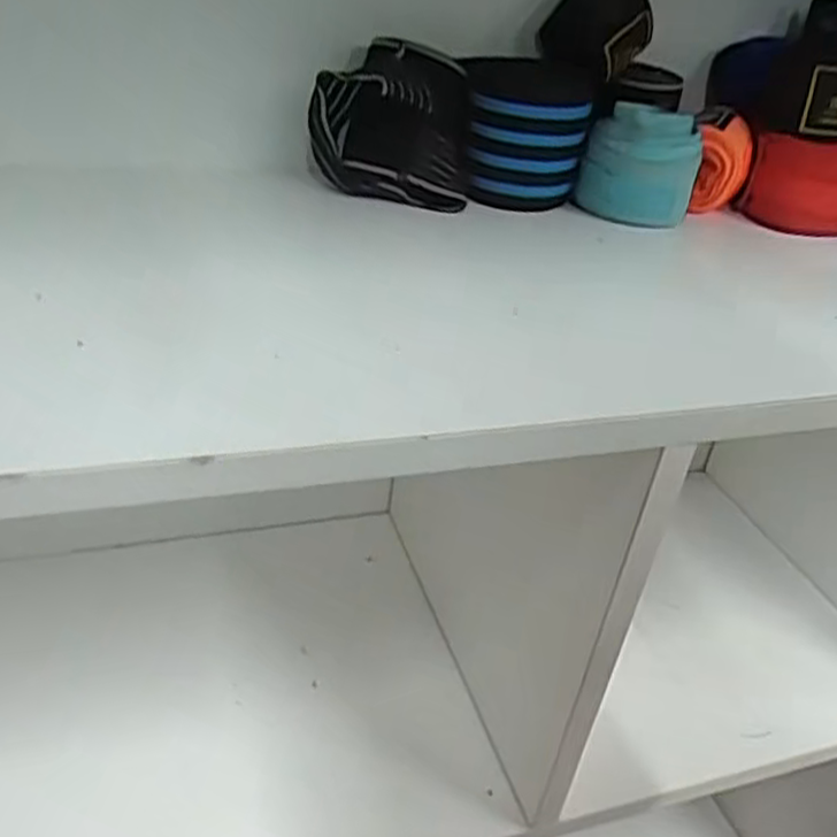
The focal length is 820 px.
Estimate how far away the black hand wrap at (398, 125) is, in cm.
49.7
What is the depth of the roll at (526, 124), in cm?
53.4
